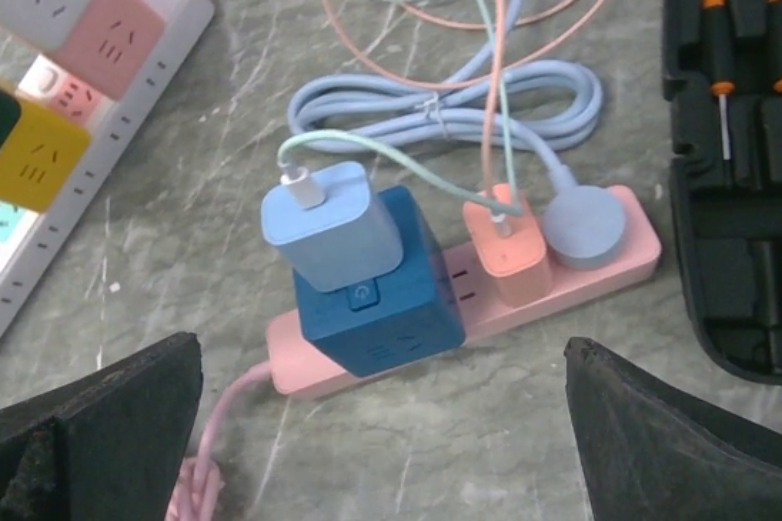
<question>Suppose the dark blue cube adapter and the grey round plug at pixel (584,223) swapped spots. In the image, which side of the dark blue cube adapter would the grey round plug at pixel (584,223) then be on: right or left?
Options: right | left</question>
<answer>left</answer>
<question>Filling the blank in 'the orange plug at pixel (508,251) is to the ___ of the dark blue cube adapter', which word makes it false, left or right?
Options: right | left</question>
<answer>left</answer>
<question>Which gripper side, left or right, should face away from the white strip at pixel (2,266) for a sideways push, as the camera sees it?
Options: left | right</question>
<answer>right</answer>
<question>Leave the leftmost of the two items and take the other. Which one gets taken, the light blue charger or the grey round plug at pixel (584,223)?
Options: the grey round plug | the light blue charger</question>
<answer>the grey round plug</answer>
<question>Which way, right or left, should you tell someone standing behind the camera and facing the same way to turn so the white strip at pixel (2,266) is straight ahead?
Options: left | right</question>
<answer>left</answer>
<question>After mirroring the image left-to-right, is the pink power strip at pixel (638,247) on the left or right side?
Options: right | left</question>
<answer>left</answer>
